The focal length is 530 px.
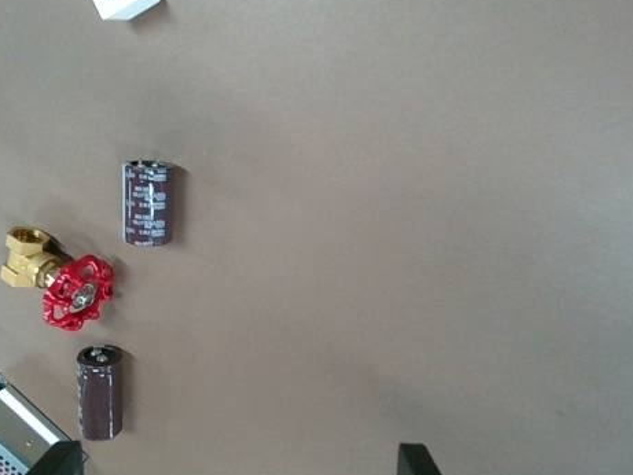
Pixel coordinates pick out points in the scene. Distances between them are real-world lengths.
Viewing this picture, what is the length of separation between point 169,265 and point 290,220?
86 millimetres

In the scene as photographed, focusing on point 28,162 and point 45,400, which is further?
point 45,400

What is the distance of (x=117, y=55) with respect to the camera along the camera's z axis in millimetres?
307

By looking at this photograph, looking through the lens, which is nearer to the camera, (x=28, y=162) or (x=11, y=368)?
(x=28, y=162)

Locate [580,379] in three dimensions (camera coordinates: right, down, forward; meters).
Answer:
(0.153, 0.083, 0.317)

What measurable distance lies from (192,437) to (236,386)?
0.191 feet

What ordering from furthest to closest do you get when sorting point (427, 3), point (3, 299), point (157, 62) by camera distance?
point (3, 299), point (157, 62), point (427, 3)

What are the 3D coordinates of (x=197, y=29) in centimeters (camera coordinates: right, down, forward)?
(-6.7, -11.5, 29.7)

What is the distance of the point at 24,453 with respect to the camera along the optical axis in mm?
360

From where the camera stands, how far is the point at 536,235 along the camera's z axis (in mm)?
299

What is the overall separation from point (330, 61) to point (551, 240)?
6.06 inches

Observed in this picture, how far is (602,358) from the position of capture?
312 mm

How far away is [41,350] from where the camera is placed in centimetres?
37.1

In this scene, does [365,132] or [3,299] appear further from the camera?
[3,299]

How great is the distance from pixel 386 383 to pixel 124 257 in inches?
7.41

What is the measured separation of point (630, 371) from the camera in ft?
1.02

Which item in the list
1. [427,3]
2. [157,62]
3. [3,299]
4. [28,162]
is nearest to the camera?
[427,3]

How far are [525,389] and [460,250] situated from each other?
0.314ft

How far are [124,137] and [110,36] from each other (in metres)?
0.06

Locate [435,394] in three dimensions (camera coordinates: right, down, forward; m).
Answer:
(0.074, 0.098, 0.333)

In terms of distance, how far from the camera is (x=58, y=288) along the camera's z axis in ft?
0.99

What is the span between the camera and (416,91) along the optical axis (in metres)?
0.29

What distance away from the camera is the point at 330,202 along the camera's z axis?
0.31 metres
